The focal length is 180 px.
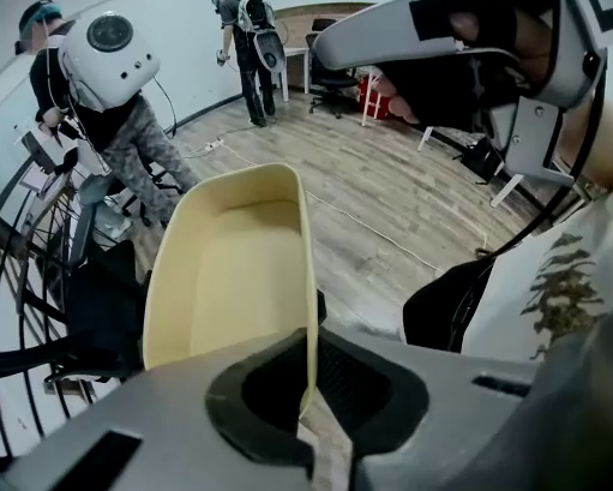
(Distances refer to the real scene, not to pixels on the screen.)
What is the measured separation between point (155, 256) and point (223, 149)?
4.326ft

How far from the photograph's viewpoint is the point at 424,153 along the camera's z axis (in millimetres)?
1678

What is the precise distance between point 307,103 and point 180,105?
199.5 cm

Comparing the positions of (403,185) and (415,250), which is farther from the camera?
(403,185)

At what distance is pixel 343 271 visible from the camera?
1.06 meters

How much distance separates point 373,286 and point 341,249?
0.991 feet

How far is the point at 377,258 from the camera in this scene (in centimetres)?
109.7

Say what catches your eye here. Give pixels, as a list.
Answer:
- container (236,265)

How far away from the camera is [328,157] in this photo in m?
1.60

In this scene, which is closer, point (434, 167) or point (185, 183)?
point (185, 183)

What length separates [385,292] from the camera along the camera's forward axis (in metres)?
0.99

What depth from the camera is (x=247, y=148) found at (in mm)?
1740

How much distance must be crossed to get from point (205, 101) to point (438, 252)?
146.59 inches

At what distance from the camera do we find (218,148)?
1784 mm

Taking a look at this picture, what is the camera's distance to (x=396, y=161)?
1581mm

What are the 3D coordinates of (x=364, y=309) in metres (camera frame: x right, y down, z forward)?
(0.317, 0.354, 0.954)

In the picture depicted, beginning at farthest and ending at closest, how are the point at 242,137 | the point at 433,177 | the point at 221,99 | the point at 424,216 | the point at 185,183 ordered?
the point at 221,99 > the point at 242,137 > the point at 433,177 > the point at 424,216 > the point at 185,183

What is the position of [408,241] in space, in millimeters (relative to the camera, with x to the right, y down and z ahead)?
(698, -22, 1150)
